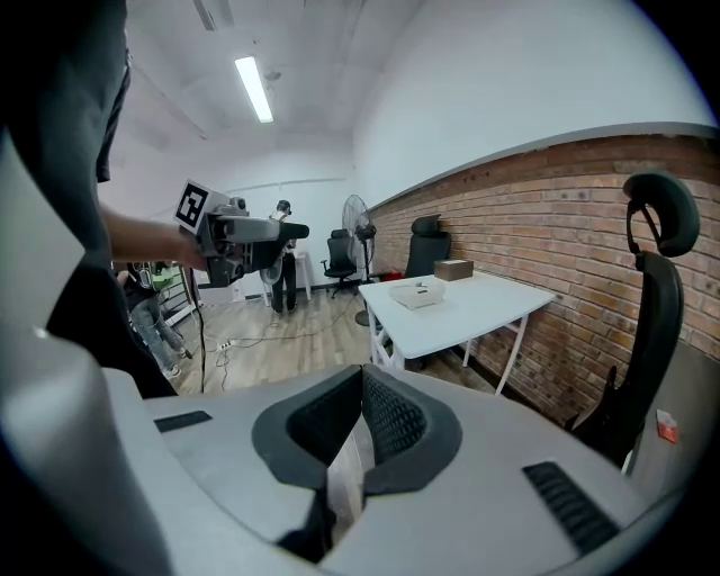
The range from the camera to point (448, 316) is 0.53 metres.
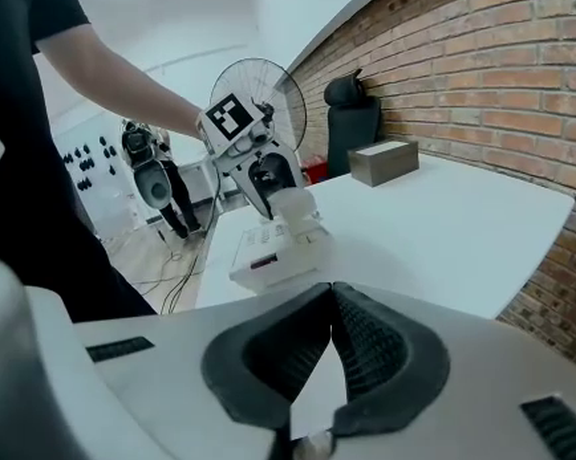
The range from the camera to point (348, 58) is 0.86 metres.
